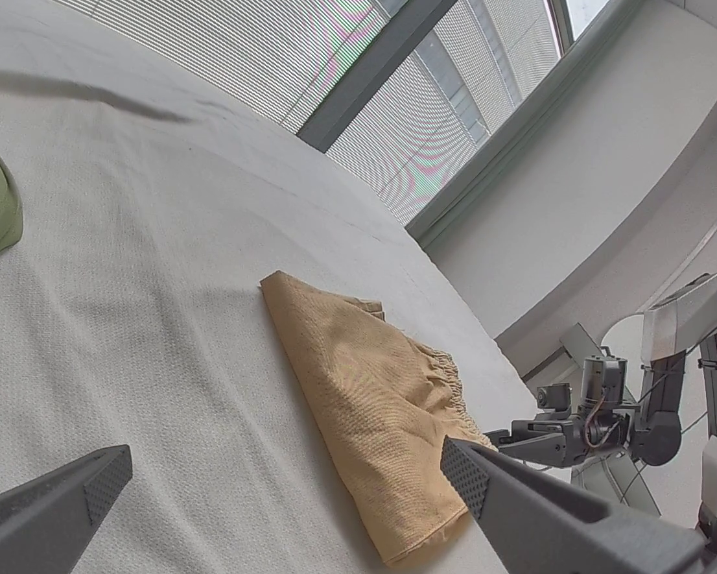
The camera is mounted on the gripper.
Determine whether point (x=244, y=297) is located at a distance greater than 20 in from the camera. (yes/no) no
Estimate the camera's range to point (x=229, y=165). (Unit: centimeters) The depth is 46.8 cm.
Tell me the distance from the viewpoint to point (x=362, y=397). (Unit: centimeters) Maybe 24.2 cm.
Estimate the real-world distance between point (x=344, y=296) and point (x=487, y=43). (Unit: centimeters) Close to 176.5 cm.
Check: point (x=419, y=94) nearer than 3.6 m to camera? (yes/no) yes
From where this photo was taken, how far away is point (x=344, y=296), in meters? That's 0.405 m.
